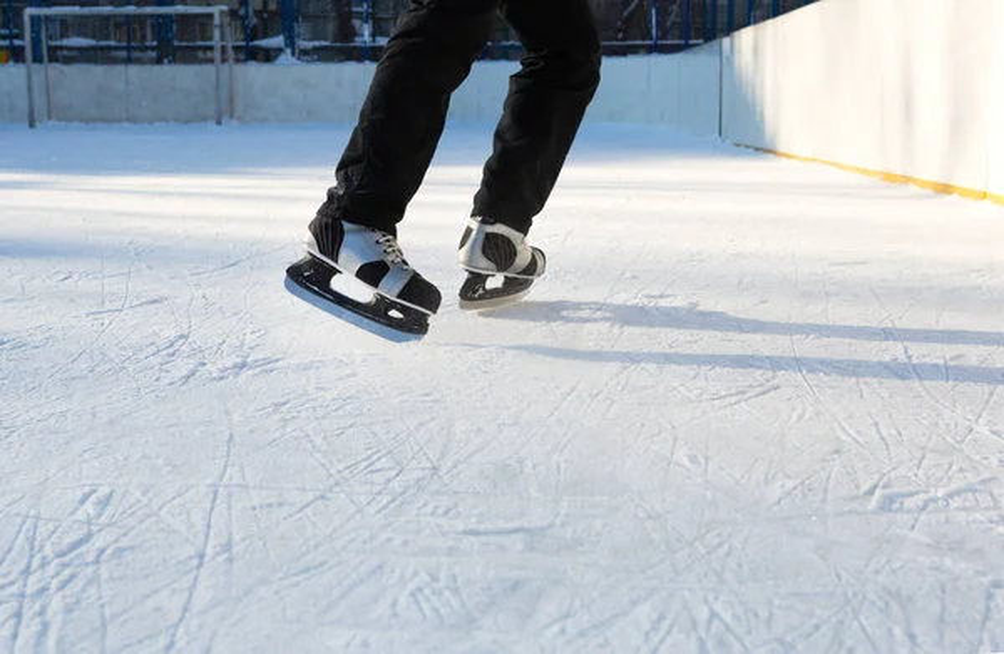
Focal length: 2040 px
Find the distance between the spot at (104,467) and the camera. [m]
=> 2.974 meters
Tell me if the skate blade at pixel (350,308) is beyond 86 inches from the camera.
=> yep
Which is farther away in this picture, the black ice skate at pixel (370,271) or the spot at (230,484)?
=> the black ice skate at pixel (370,271)
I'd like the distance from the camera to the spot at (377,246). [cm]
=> 366.5 centimeters
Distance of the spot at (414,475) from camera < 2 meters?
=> nope
